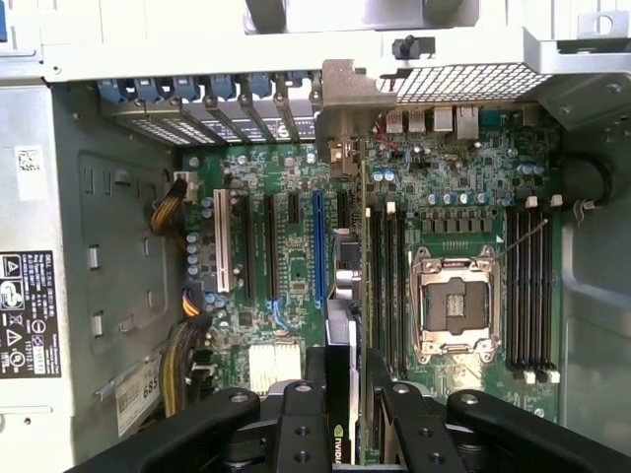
Q1. Now determine: the surface at 174,109 or the surface at 2,132, which is farther from the camera?
(A) the surface at 174,109
(B) the surface at 2,132
A1. (A)

Q2. I want to know how far the surface at 134,91 is from the camera.
(A) 21.9 cm
(B) 14.3 cm
A2. (A)

Q3. Measure how far the surface at 2,132 and the surface at 283,245 are from each other.
(A) 32.6 cm
(B) 53.2 cm
(C) 20.0 cm
(D) 86.9 cm
A3. (C)

Q4. depth check: the surface at 283,245 vs the surface at 158,428, which is farther
(A) the surface at 283,245
(B) the surface at 158,428
A4. (A)

Q5. How far does the surface at 268,224 lie from the point of view of this shot?
(A) 15.2 cm
(B) 33.1 cm
A5. (B)

